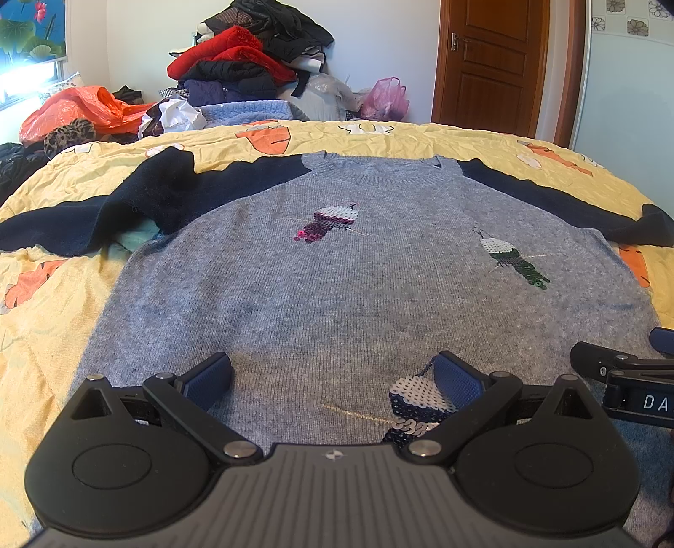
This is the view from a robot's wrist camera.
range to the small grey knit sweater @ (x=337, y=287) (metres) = 0.186
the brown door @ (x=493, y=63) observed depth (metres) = 1.689
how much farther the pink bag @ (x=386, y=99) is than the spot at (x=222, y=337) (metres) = 1.572
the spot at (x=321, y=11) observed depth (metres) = 1.590
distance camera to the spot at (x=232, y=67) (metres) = 1.228
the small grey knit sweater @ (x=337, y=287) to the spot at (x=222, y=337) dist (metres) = 0.072
